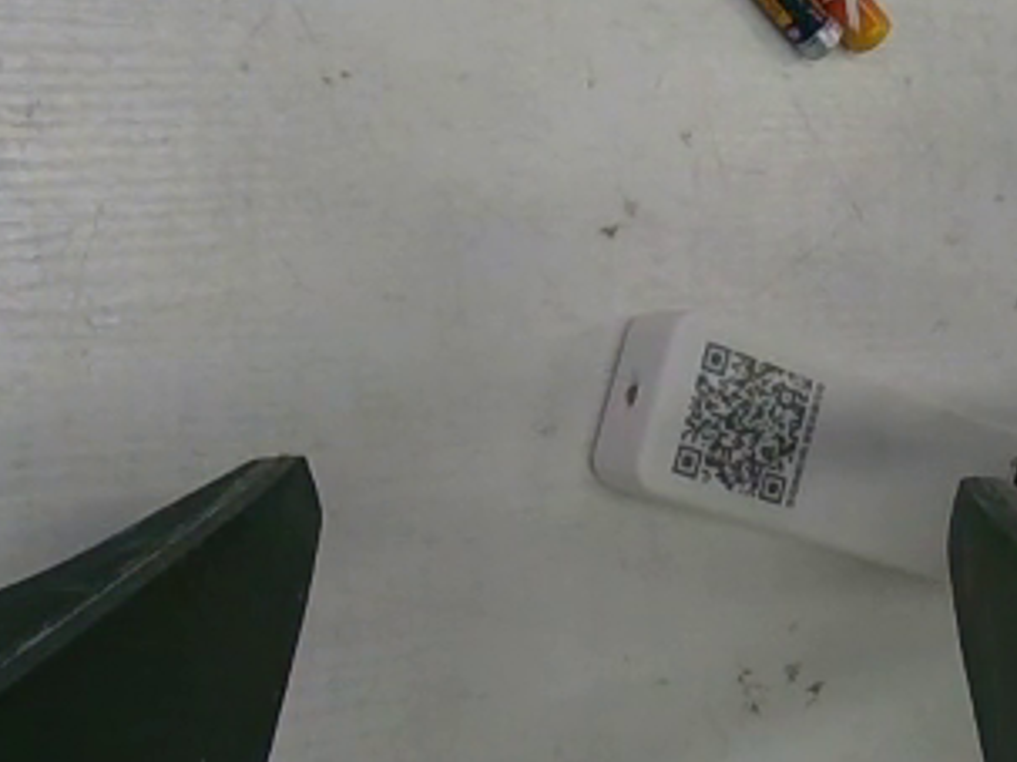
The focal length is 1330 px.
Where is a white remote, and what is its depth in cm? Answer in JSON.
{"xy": [726, 424], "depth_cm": 24.6}
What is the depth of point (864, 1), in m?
0.276
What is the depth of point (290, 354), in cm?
22.6
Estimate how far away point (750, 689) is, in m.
0.274
